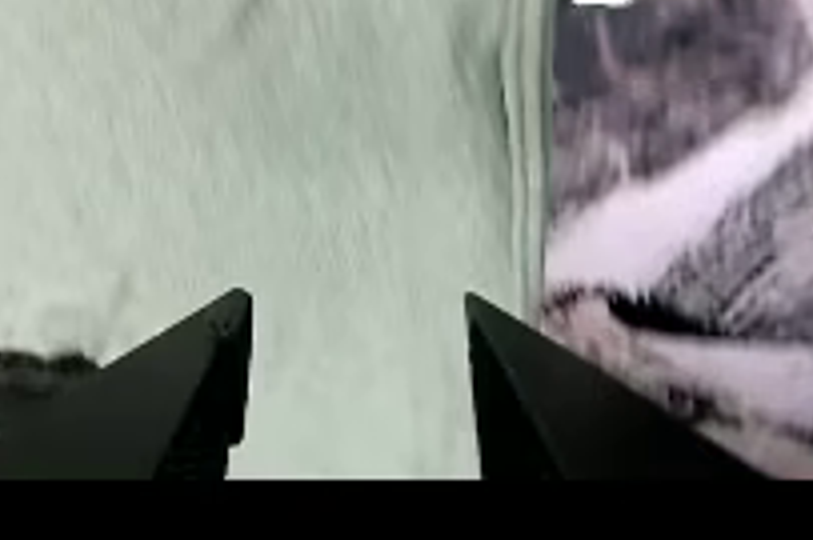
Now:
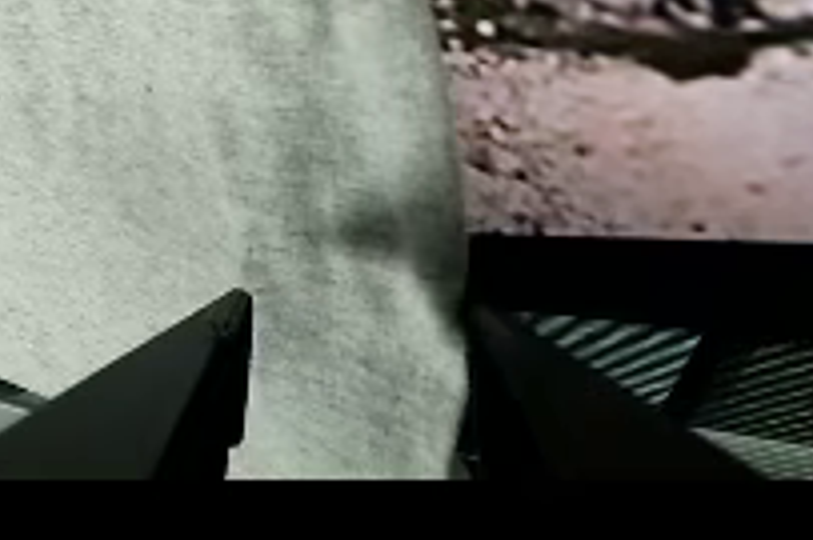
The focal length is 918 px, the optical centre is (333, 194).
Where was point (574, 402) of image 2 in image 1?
on the gripper
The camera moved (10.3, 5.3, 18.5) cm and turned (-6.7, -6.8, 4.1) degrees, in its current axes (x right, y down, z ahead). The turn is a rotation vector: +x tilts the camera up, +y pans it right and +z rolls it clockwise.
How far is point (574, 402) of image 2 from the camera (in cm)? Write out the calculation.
Same point in image 1: it moves with the camera, so can't triangulate
Depth ≈ 12.6 cm
